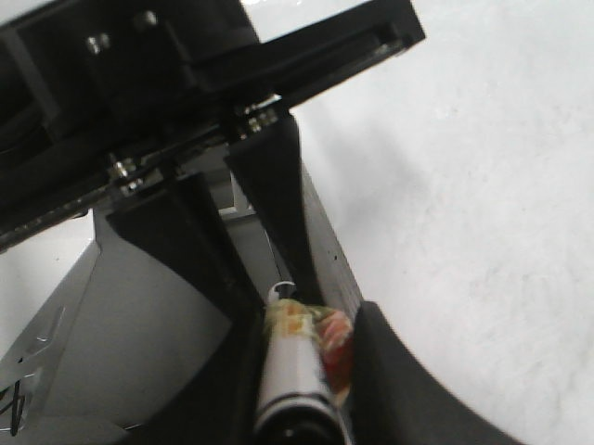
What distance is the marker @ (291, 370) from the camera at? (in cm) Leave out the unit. 8.2
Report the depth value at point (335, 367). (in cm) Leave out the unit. 8.5
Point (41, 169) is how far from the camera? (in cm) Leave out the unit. 11.5
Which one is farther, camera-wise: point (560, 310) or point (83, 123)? point (560, 310)
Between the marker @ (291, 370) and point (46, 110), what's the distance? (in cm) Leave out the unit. 8.5
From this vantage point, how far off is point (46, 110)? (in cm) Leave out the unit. 11.1
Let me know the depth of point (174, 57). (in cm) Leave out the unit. 11.0
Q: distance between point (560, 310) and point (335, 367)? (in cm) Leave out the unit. 14.3
